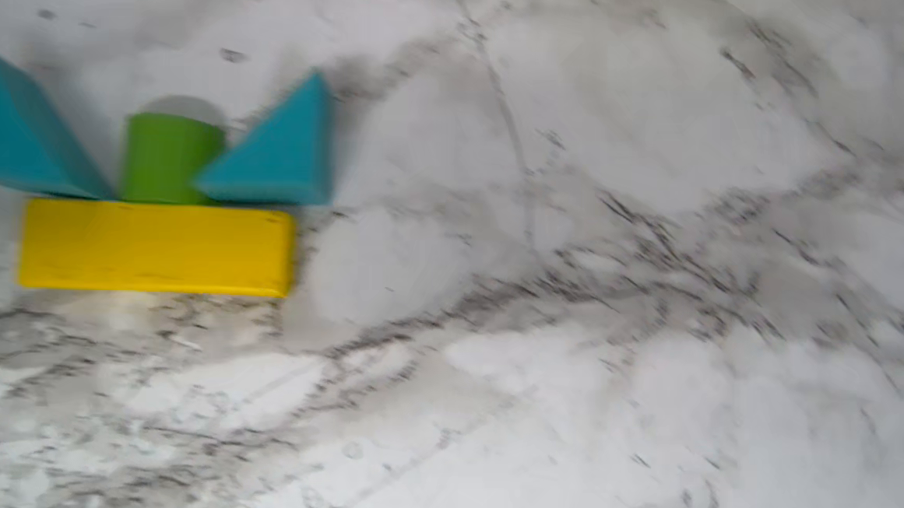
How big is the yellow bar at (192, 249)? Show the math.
Real size: about 9.3 cm
Edges: (22, 242), (292, 254)
Size in pixels = sqrt((292 - 22)^2 + (254 - 242)^2) = 270 px
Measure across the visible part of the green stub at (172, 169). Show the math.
Real size: about 3.1 cm
Edges: (169, 203), (178, 116)
Size in pixels = sqrt((178 - 169)^2 + (203 - 116)^2) = 87 px
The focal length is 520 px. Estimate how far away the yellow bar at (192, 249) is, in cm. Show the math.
Distance = focal length * real size / size in pixels = 520 * 9.3 / 270 = 17.9 cm
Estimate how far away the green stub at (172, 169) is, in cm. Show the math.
Distance = focal length * real size / size in pixels = 520 * 3.1 / 87 = 18.5 cm
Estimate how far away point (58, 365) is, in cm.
19.6
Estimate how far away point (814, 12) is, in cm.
24.2
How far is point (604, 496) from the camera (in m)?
0.21
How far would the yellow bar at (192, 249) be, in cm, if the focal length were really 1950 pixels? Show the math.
Distance = focal length * real size / size in pixels = 1950 * 9.3 / 270 = 67.2 cm
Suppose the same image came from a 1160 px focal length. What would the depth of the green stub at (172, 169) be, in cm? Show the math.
Distance = focal length * real size / size in pixels = 1160 * 3.1 / 87 = 41.3 cm
